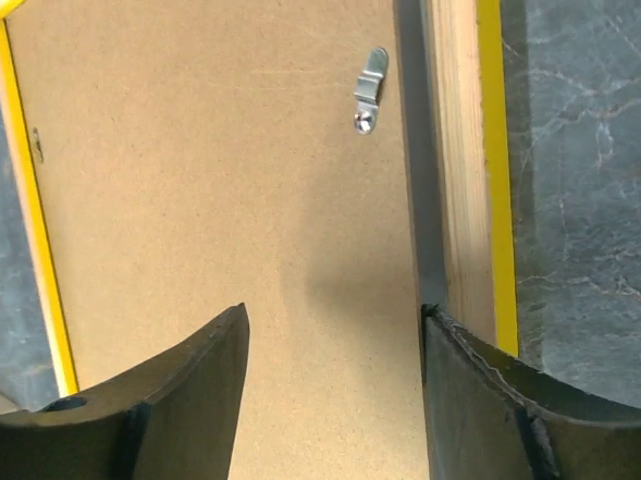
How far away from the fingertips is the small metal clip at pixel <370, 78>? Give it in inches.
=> Roughly 3.0 inches.
